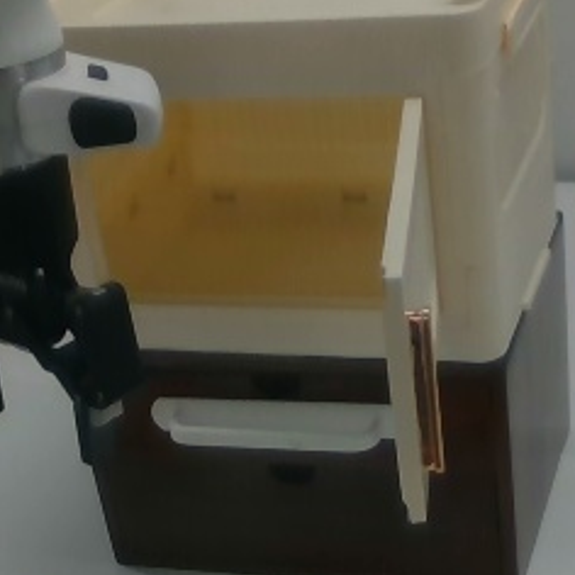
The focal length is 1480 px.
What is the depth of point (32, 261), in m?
0.75
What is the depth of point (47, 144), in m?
0.72
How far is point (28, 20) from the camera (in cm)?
69.5
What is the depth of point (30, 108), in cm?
70.3
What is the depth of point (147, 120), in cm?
72.2
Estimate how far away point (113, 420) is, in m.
0.80
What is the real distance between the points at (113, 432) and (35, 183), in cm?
14.1
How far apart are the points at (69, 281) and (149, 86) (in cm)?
10.8
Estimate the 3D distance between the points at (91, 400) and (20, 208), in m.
0.11
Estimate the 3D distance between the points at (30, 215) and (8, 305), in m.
0.06
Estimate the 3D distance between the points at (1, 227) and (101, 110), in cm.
7.7
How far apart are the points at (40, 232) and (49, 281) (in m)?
0.03
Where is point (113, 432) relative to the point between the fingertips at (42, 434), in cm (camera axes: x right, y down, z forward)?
4.5, 0.0, -3.8
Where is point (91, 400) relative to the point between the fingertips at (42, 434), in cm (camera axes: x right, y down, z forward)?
3.6, -1.6, -5.8
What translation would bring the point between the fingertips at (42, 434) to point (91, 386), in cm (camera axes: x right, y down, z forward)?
3.6, -2.3, -6.1
